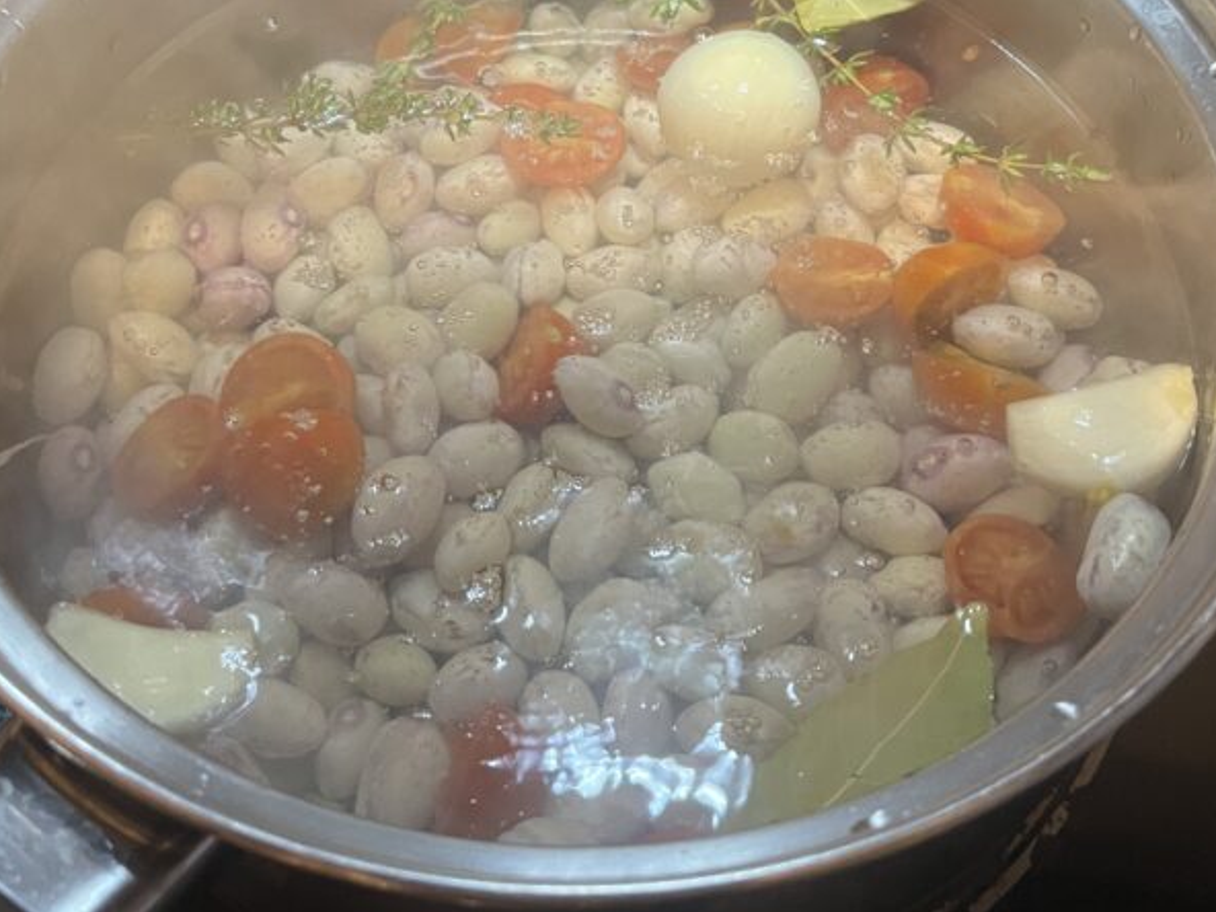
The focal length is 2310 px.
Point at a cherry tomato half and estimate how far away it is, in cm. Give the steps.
Position in the image: (294, 469)
Edges: (226, 494), (362, 444)
Apparent size = sqrt((362 - 226)^2 + (494 - 444)^2) = 145 px
Physical size: about 1.9 cm
Distance from the camera = focal length * physical size / apparent size = 2310 * 1.9 / 145 = 30.3 cm
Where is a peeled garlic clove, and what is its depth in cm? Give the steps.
Position in the image: (159, 666)
Edges: (48, 629), (247, 695)
Apparent size = sqrt((247 - 48)^2 + (695 - 629)^2) = 210 px
Physical size: about 2.6 cm
Distance from the camera = focal length * physical size / apparent size = 2310 * 2.6 / 210 = 28.6 cm
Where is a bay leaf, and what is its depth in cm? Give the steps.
Position in the image: (882, 724)
Edges: (744, 820), (989, 654)
Apparent size = sqrt((989 - 744)^2 + (820 - 654)^2) = 296 px
Physical size: about 3.6 cm
Distance from the camera = focal length * physical size / apparent size = 2310 * 3.6 / 296 = 28.1 cm
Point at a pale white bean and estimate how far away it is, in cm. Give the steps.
Position in the image: (1122, 553)
Edges: (1097, 615), (1143, 500)
Apparent size = sqrt((1143 - 1097)^2 + (615 - 500)^2) = 124 px
Physical size: about 1.6 cm
Distance from the camera = focal length * physical size / apparent size = 2310 * 1.6 / 124 = 29.8 cm
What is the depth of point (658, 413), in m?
0.307
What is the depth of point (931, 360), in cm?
31.8
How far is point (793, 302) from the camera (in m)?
0.324
